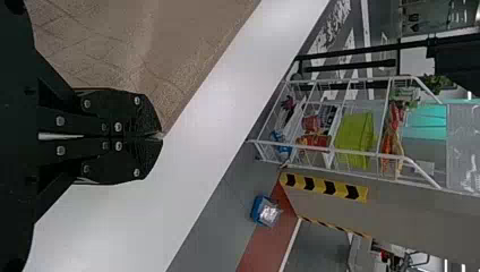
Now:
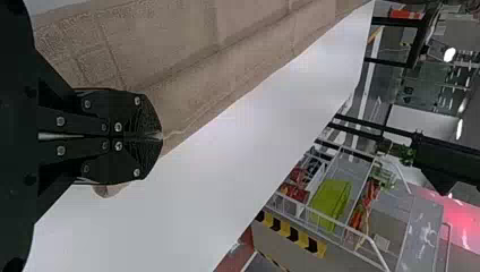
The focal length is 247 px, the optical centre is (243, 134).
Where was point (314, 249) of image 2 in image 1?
[355, 195]
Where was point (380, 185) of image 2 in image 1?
[405, 105]
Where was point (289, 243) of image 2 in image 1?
[327, 197]
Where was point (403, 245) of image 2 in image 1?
[448, 159]
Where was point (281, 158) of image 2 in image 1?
[259, 63]
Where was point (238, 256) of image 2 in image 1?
[282, 227]
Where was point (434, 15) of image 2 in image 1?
out of view
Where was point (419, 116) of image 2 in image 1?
hidden
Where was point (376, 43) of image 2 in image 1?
out of view
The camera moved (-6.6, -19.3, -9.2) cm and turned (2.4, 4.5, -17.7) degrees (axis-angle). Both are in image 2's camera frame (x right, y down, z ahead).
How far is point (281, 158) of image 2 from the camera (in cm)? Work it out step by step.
In image 1: (259, 63)
Lens distortion: small
With the camera's turn undone = (259, 63) rotated by (-2.4, -4.5, 17.7) degrees = (259, 79)
Disparity in y = 79 - 158 = -79 px
Pixels from centre = 79 - 134 = -55 px
Depth = (focal length * move down - pixels from centre * move ahead) / disparity = (247 * (-19.3) - (-55) * (-9.2)) / (-79) = (-4767.1 - 506) / (-79) = -5273.1 / (-79) = 66.7 cm
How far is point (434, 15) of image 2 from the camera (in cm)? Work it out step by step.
In image 1: out of view, so can't triangulate
Depth ~ 180.5 cm
